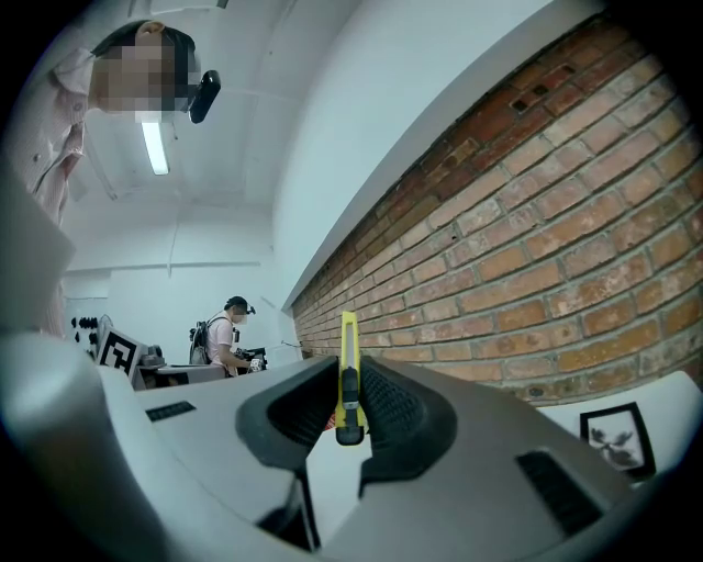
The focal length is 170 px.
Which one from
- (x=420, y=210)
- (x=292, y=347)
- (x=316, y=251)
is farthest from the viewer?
(x=292, y=347)

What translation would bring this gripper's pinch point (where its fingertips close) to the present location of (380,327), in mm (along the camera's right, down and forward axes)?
(112, 144, 519)

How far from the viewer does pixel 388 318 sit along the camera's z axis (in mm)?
590

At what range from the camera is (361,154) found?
0.453 metres

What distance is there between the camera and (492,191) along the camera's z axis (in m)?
0.282

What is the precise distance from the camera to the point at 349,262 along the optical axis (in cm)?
80.3

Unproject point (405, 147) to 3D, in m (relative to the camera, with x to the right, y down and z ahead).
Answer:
(0.136, -0.338, 0.355)

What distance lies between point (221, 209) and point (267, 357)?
234.8 centimetres

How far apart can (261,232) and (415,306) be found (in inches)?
100.01

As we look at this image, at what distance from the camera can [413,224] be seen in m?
0.481

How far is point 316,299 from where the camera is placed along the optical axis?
1218 mm

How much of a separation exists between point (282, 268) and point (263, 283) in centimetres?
69.3

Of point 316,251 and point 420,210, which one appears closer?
point 420,210

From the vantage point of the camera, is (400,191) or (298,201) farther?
(298,201)

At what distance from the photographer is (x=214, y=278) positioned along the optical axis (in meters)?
1.745

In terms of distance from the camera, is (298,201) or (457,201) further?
(298,201)

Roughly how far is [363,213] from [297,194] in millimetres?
773

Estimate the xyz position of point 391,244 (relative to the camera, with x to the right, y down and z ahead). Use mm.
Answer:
(132, -116, 564)

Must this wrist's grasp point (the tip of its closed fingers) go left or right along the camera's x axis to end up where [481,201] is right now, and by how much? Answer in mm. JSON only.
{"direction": "right", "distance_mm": 304}

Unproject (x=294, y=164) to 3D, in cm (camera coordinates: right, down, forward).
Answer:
(-50.2, -96.7, 120.6)

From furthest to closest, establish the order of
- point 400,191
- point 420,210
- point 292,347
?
point 292,347 → point 400,191 → point 420,210

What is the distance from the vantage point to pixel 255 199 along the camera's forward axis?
7.224ft

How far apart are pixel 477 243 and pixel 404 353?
0.408m

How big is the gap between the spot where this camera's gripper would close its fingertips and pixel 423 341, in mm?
439

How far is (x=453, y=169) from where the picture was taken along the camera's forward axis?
35.3cm

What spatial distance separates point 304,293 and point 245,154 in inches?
73.02

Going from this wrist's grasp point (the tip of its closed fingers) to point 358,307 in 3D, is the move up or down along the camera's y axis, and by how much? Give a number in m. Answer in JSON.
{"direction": "down", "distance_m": 0.088}
